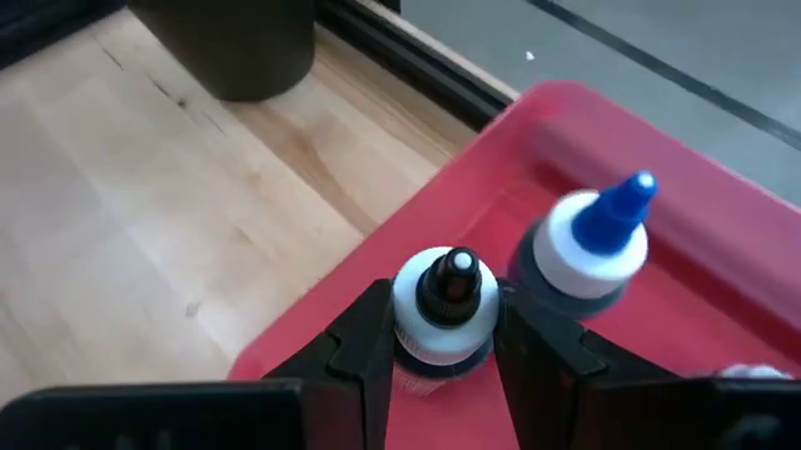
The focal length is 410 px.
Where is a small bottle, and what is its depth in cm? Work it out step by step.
Position in the image: (580, 255)
Edges: (554, 208), (639, 269)
Span in the image = √((639 − 554)² + (269 − 208)²) = 105 px
Physical span ≈ 2.7 cm
Depth = focal length × physical span / span in the image = 410 × 2.7 / 105 = 10.5 cm
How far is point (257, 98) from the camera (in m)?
0.258
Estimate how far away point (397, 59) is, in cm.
25.8
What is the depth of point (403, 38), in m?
0.261
